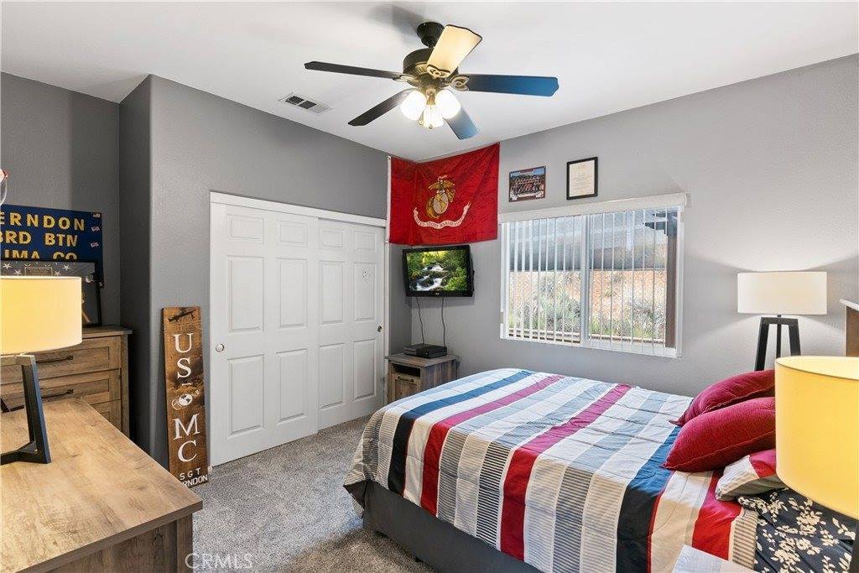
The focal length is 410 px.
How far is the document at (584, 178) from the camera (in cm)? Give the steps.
Endpoints: (582, 158), (582, 199)
Actual size ~ 33.6 cm
Size in pixels = 199 - 158 = 41 px
Depth = focal length * actual size / size in pixels = 410 * 33.6 / 41 = 336.0 cm
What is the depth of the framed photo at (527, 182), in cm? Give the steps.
Endpoints: (508, 184), (546, 184)
Actual size ~ 34.9 cm
Size in pixels = 546 - 508 = 38 px
Depth = focal length * actual size / size in pixels = 410 * 34.9 / 38 = 376.6 cm
